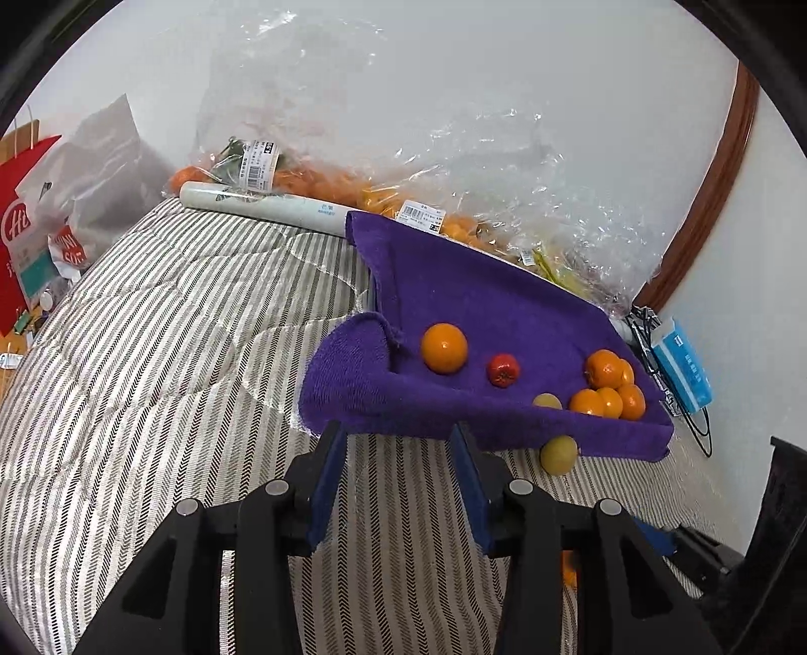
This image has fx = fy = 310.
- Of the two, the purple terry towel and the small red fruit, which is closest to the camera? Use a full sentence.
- Between the purple terry towel and the small red fruit, the one more in the foreground is the small red fruit.
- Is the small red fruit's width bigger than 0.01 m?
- Yep
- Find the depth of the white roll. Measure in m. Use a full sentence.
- In camera coordinates, the white roll has a depth of 0.27 m.
